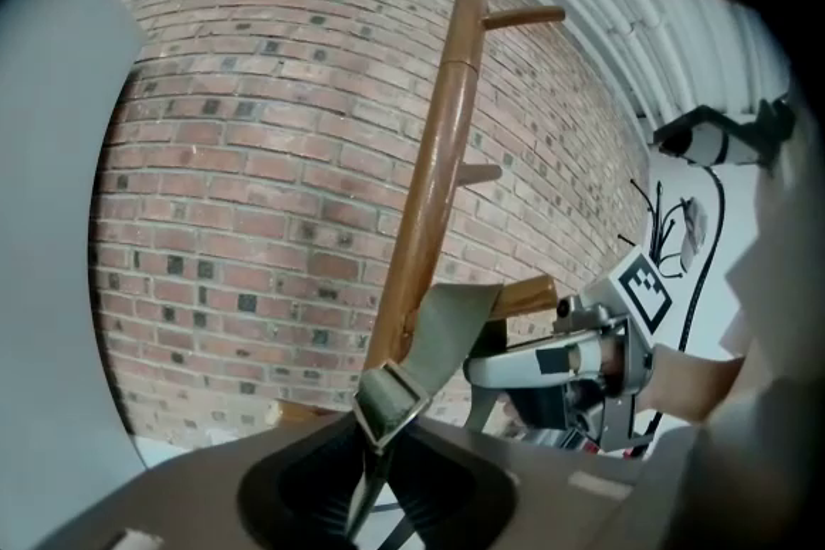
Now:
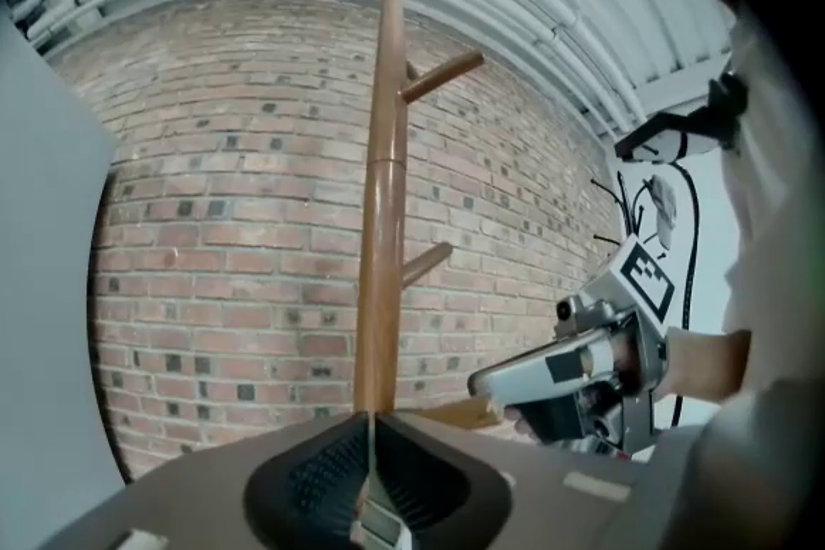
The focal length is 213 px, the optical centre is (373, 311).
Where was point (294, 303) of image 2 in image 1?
[312, 217]
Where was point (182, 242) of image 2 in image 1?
[202, 140]
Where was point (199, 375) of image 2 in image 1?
[200, 280]
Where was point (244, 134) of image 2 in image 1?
[287, 41]
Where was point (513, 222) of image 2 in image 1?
[546, 193]
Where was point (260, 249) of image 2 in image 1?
[285, 155]
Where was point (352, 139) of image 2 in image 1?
[401, 66]
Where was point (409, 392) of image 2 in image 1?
hidden
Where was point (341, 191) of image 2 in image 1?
[381, 113]
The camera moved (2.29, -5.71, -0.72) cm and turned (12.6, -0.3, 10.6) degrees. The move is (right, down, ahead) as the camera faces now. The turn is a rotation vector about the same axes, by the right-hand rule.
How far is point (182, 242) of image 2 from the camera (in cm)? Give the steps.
Same point in image 1: (202, 140)
Lens distortion: too large to triangulate
Depth by eye ≈ 37.4 cm
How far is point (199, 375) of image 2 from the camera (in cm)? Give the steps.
Same point in image 1: (200, 280)
Lens distortion: too large to triangulate
Depth by eye ≈ 40.2 cm
